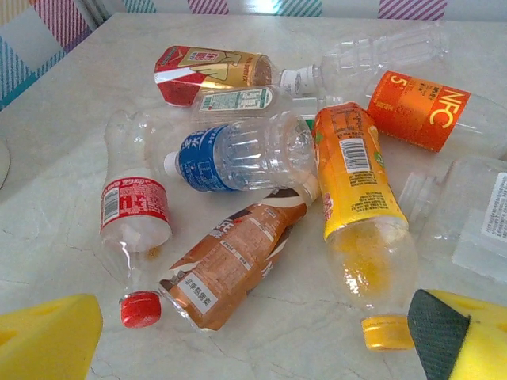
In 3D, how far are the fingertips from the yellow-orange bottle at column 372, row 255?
148 mm.

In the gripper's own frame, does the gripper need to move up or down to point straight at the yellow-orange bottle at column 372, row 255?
Down.

